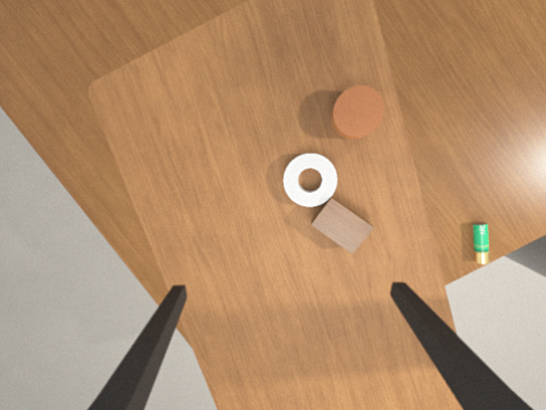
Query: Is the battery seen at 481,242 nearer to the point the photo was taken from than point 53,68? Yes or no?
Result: yes
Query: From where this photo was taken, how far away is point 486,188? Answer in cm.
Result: 31.3 cm
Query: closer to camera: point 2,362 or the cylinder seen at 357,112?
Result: the cylinder seen at 357,112
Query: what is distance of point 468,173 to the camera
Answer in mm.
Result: 313 mm
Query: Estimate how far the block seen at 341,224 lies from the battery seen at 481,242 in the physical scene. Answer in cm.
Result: 16.8 cm
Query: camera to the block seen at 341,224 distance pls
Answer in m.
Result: 0.320 m
